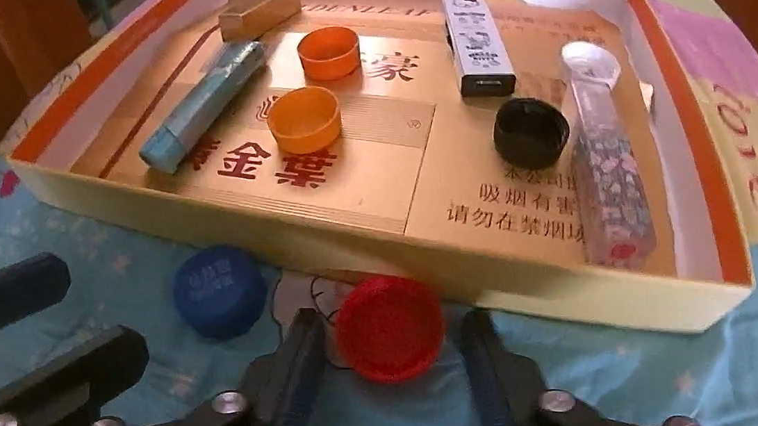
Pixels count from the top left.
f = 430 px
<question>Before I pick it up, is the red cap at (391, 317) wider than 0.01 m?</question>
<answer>yes</answer>
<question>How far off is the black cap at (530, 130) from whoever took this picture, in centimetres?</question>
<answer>16.2 cm</answer>
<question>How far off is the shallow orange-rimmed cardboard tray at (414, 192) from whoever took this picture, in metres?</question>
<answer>0.157 m</answer>
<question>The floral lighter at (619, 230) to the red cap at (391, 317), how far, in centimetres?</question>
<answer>7.5 cm</answer>
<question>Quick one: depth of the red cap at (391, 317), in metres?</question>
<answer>0.119 m</answer>
